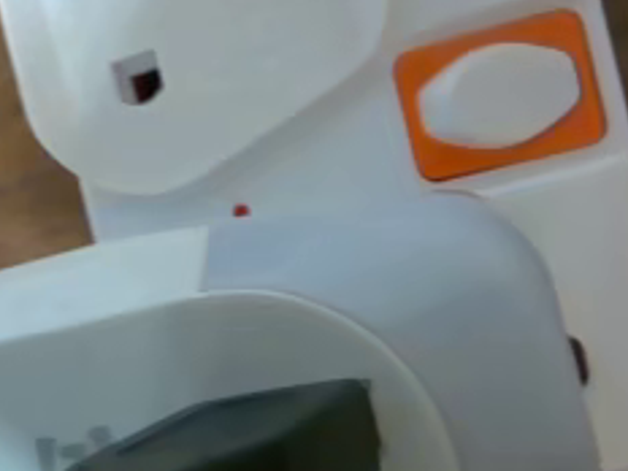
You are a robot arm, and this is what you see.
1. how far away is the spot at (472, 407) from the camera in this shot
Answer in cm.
7.6
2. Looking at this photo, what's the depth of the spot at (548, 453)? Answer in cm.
7.7
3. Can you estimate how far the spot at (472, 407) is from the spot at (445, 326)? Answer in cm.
0.7
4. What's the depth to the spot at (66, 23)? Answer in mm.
110
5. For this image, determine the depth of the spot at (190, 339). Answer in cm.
7.8
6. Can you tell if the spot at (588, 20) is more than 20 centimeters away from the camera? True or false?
false
